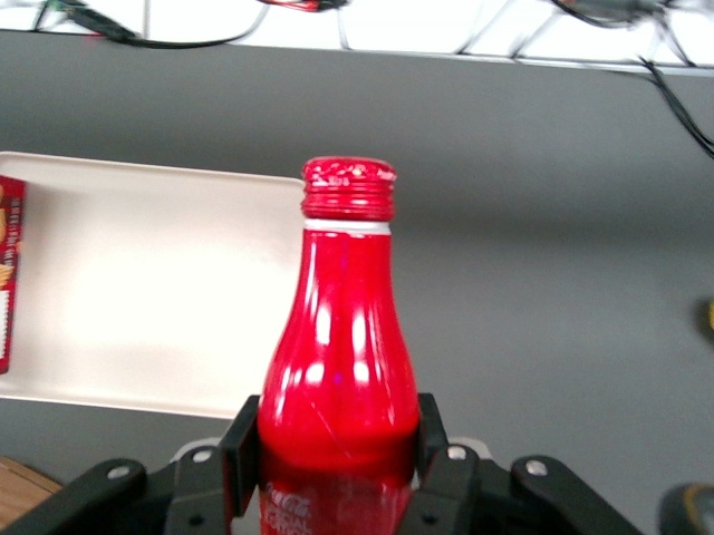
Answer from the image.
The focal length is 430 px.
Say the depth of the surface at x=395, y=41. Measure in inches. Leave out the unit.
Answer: 19.0
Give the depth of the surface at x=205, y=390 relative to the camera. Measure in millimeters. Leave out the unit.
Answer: 475
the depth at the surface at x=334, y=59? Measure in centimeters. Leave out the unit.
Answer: 48.1
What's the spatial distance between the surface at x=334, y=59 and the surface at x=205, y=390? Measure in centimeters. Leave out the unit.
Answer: 39.7
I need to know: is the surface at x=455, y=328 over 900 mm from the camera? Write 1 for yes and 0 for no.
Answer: 0
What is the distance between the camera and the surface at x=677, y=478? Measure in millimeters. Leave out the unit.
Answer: 483
